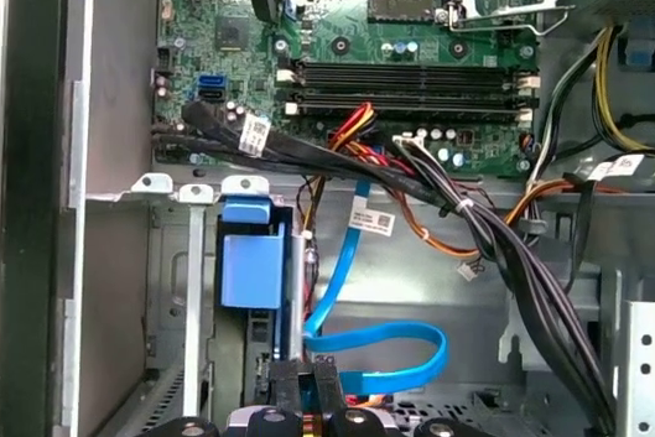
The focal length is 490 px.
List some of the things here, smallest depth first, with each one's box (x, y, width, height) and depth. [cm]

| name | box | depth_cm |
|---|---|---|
| blue plastic drive latch | [220, 197, 67, 112] | 17.8 |
| orange wire | [303, 103, 71, 126] | 25.4 |
| orange wire | [347, 142, 275, 117] | 27.1 |
| black RAM slot | [285, 90, 251, 33] | 30.5 |
| black RAM slot | [297, 63, 218, 31] | 31.0 |

